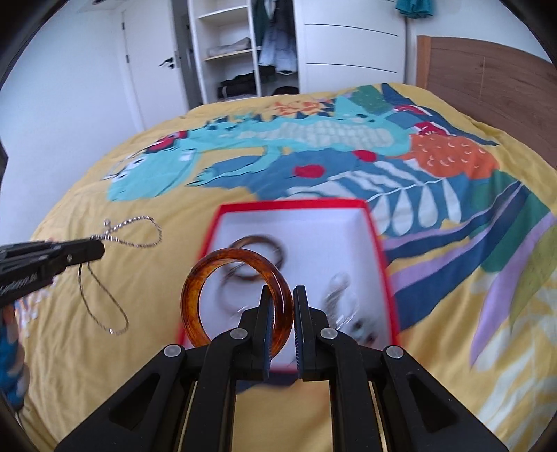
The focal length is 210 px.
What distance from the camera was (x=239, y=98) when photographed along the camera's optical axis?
1.32 meters

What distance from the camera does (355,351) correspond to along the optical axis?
0.07m

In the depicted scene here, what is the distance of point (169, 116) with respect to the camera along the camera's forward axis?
159.7cm

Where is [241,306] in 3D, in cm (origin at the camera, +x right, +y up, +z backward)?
(-4.7, -7.7, -22.9)

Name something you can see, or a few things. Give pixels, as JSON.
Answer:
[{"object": "white door", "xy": [150, 63]}, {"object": "amber tortoiseshell bangle", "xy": [209, 278]}]

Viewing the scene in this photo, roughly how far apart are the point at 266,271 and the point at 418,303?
0.599 feet

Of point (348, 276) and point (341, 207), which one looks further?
point (341, 207)

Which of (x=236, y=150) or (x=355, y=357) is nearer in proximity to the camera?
(x=355, y=357)

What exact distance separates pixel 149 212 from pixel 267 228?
0.26 m

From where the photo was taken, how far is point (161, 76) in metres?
1.27

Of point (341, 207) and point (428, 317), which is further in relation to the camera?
point (341, 207)

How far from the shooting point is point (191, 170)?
0.47 m

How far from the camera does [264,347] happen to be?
0.08 meters

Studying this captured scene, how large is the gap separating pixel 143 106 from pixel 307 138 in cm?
221.1

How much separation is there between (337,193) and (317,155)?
6.32 inches

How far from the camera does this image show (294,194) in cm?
34.1

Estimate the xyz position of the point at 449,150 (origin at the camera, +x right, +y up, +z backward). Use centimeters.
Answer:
(37.5, 19.6, -34.6)

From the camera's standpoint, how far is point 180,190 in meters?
0.41
